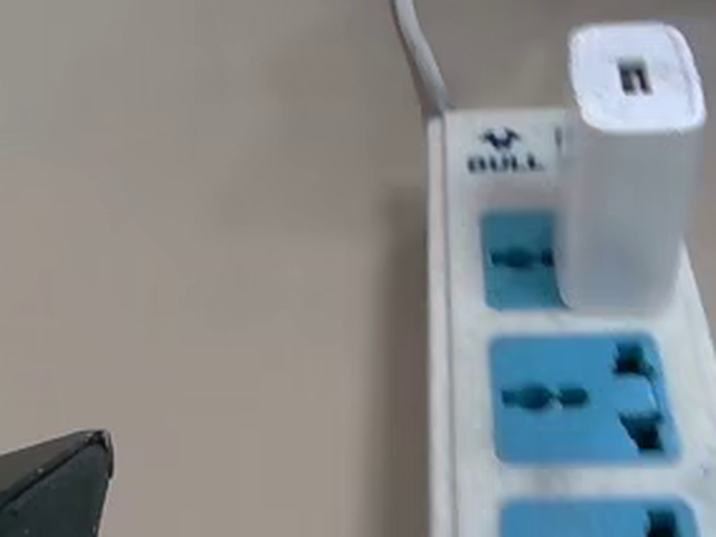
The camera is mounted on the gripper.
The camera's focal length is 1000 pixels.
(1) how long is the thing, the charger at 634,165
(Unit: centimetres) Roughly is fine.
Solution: Physically, the charger at 634,165 is about 6 centimetres in length.
